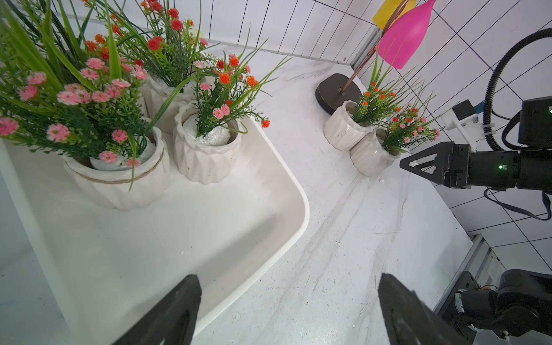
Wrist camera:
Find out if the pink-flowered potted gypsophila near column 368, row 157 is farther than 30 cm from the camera Yes.
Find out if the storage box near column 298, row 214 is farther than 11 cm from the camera Yes.
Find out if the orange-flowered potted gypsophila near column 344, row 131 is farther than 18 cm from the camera Yes.
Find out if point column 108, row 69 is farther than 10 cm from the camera Yes.
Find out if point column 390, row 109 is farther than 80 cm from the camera No.
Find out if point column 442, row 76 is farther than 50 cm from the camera Yes.
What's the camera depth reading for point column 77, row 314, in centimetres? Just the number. 13.9
